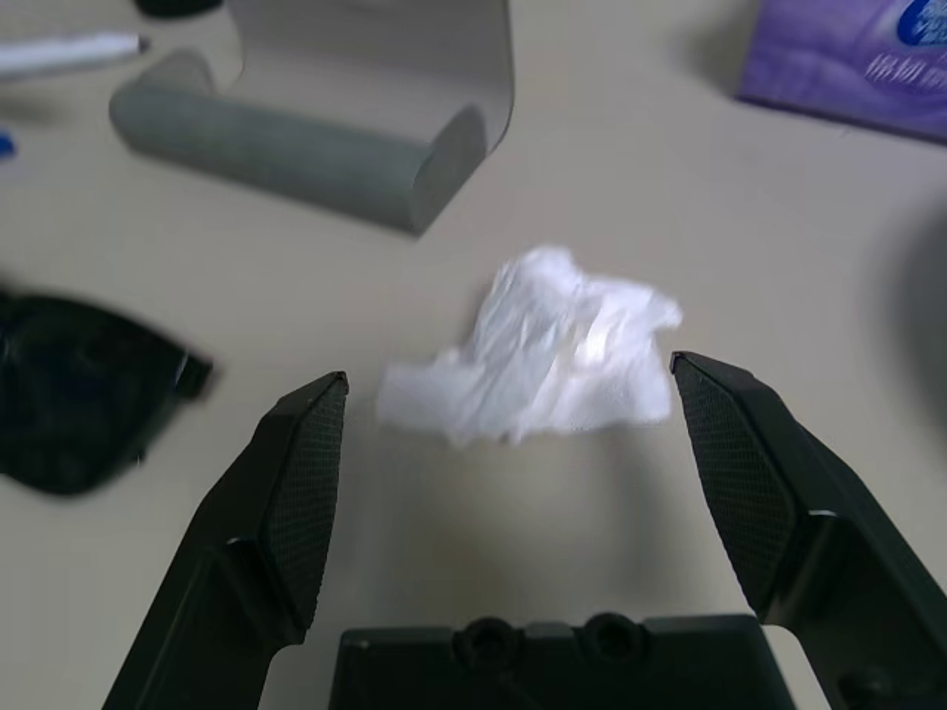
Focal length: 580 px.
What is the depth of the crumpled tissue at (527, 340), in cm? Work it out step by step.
Real span ≈ 5.7 cm
Edges: (523, 254), (533, 434)
Span in the image = √((533 - 523)² + (434 - 254)²) = 180 px
Depth = focal length · real span / span in the image = 580 · 5.7 / 180 = 18.4 cm
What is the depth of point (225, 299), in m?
0.213
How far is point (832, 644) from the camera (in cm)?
7.5
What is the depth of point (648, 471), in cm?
17.0
